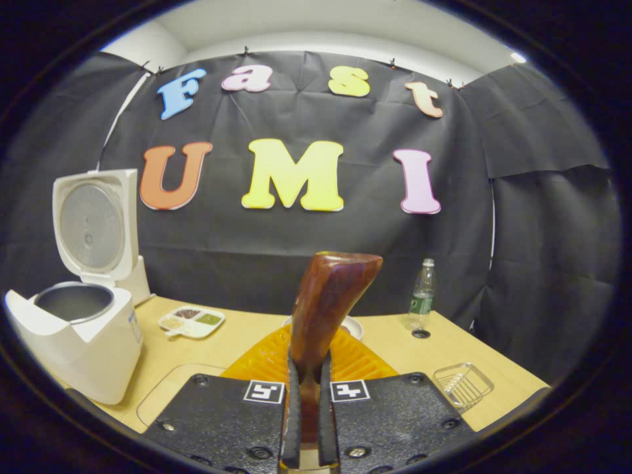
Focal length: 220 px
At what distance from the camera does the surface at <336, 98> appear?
I'd estimate 749 mm.
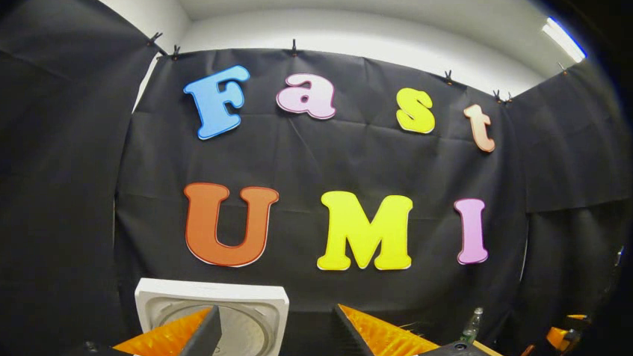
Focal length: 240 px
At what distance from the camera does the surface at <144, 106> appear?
I'd estimate 730 mm.
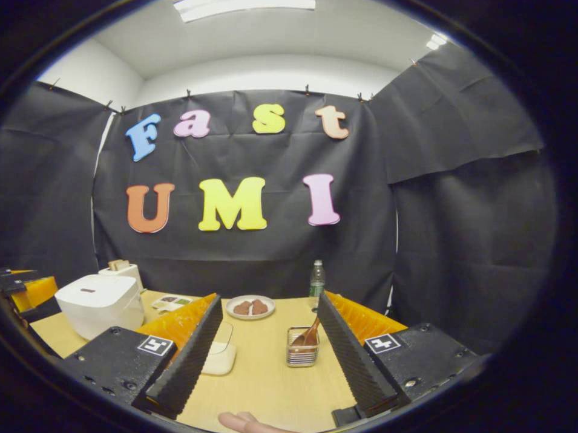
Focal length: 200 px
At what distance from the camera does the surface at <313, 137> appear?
I'd estimate 1080 mm.
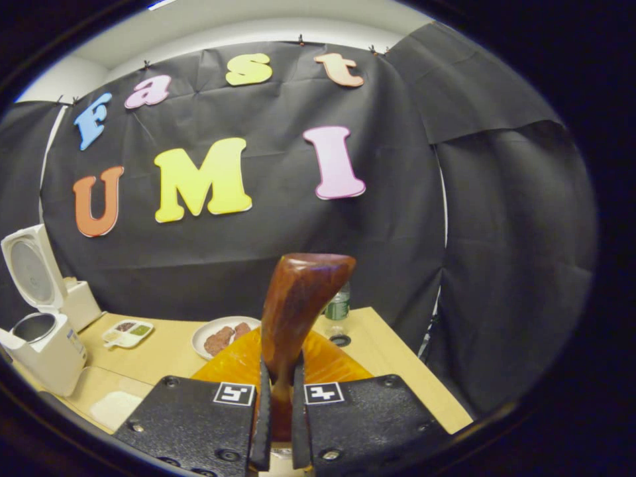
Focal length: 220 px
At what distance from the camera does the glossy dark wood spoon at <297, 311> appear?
I'd estimate 78 mm.
